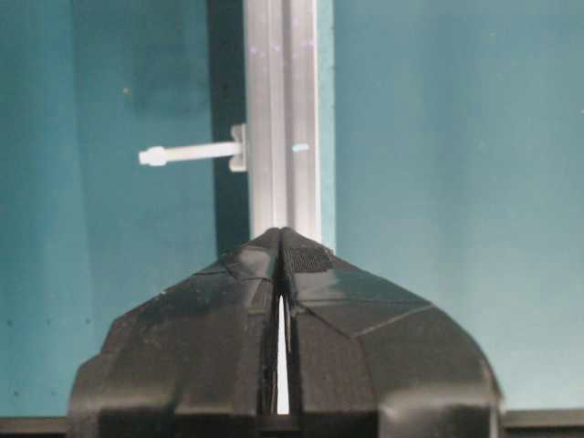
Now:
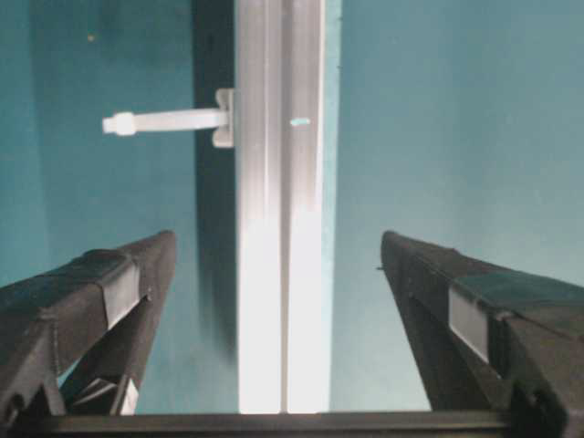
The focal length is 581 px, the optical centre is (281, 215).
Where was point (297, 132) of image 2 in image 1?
[298, 156]
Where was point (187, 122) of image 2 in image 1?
[208, 152]
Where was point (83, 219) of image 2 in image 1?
[119, 242]
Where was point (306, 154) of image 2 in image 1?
[306, 173]
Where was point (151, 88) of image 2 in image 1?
[176, 130]
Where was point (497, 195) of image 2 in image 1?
[474, 210]
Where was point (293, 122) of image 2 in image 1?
[294, 148]
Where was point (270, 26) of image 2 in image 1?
[274, 72]
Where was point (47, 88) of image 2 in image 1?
[90, 132]
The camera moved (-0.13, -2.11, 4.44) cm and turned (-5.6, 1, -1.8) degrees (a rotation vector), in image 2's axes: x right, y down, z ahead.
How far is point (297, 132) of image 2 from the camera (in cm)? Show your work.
Match in image 1: (298, 156)
Lens distortion: small
Without the rotation = (298, 156) rotated by (5.6, -1, 1.8) degrees = (291, 98)
Shift in y = 98 − 132 = -34 px
Pixels from centre = 98 − 215 = -117 px
Depth = (focal length × move down − pixels from centre × move ahead) / shift = (581 × (-2.11) − (-117) × 4.44) / (-34) = (-1225.91 − (-519.48)) / (-34) = -706.43 / (-34) = 20.8 cm
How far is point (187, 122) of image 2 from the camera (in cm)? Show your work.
Match in image 1: (208, 152)
Lens distortion: small
Without the rotation = (208, 152) rotated by (5.6, -1, 1.8) degrees = (199, 91)
Shift in y = 91 − 122 = -31 px
Pixels from centre = 91 − 215 = -124 px
Depth = (focal length × move down − pixels from centre × move ahead) / shift = (581 × (-2.11) − (-124) × 4.44) / (-31) = (-1225.91 − (-550.56)) / (-31) = -675.35 / (-31) = 21.8 cm
